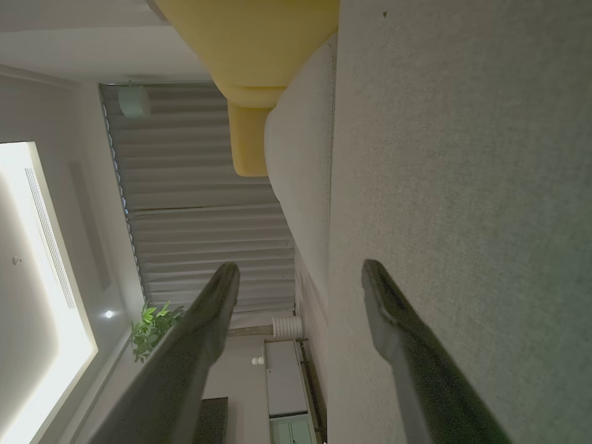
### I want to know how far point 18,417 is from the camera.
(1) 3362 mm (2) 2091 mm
2

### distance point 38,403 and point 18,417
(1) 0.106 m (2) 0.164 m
2

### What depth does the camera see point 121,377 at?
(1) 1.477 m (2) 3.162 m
2

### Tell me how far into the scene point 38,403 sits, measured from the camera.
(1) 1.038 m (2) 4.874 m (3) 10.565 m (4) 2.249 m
4

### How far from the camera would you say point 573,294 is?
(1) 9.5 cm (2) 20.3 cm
1

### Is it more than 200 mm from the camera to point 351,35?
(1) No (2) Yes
2

